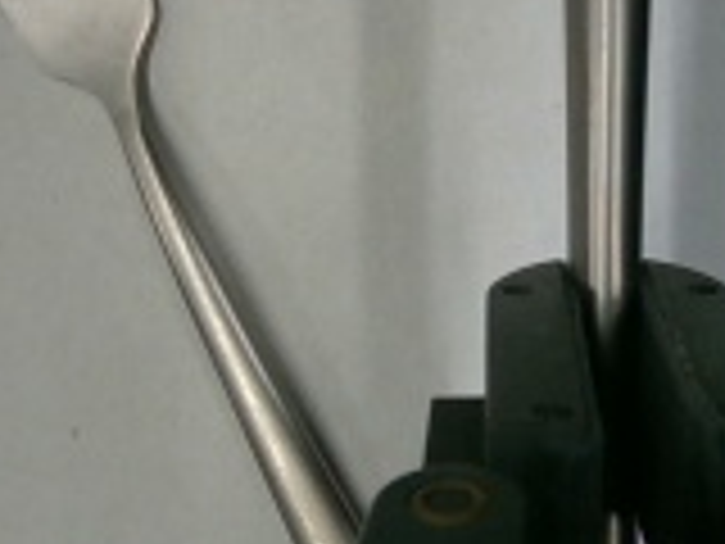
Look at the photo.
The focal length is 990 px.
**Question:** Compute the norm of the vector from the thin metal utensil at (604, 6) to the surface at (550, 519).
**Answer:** Approximately 4.5 cm.

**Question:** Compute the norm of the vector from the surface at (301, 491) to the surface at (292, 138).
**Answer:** Approximately 5.6 cm.

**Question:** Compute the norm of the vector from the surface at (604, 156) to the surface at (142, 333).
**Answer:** Approximately 9.8 cm.

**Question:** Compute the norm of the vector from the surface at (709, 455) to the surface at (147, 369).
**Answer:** Approximately 11.4 cm.

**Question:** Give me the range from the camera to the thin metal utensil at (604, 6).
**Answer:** Approximately 8.5 cm.

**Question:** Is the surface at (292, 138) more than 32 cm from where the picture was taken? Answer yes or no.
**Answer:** No.

